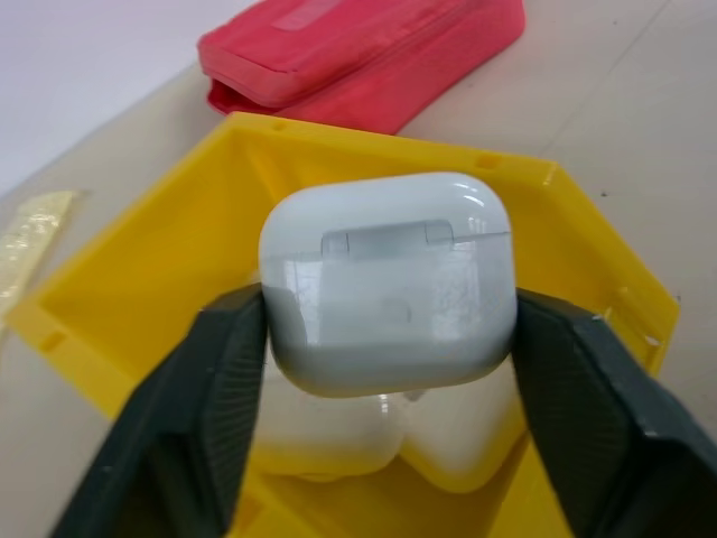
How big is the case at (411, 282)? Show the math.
Actual size ~ 5.1 cm
Edges: (266, 300), (513, 270)
Apparent size = sqrt((513 - 266)**2 + (300 - 270)**2) = 249 px
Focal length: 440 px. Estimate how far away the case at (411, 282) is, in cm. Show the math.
Distance from the camera = focal length * actual size / apparent size = 440 * 5.1 / 249 = 9.0 cm
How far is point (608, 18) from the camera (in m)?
0.32
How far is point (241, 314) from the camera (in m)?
0.08
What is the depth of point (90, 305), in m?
0.17
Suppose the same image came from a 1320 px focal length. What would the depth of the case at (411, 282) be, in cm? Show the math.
Distance from the camera = focal length * actual size / apparent size = 1320 * 5.1 / 249 = 27.0 cm
